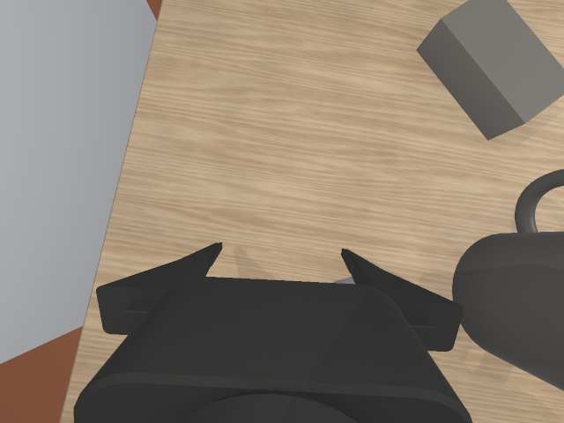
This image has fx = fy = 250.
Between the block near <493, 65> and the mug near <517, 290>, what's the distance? around 149 millimetres
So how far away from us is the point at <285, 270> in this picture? around 174 millimetres
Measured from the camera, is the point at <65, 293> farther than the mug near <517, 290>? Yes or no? yes
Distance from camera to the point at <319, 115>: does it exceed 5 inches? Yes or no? yes
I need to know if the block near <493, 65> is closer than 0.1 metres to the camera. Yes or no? no
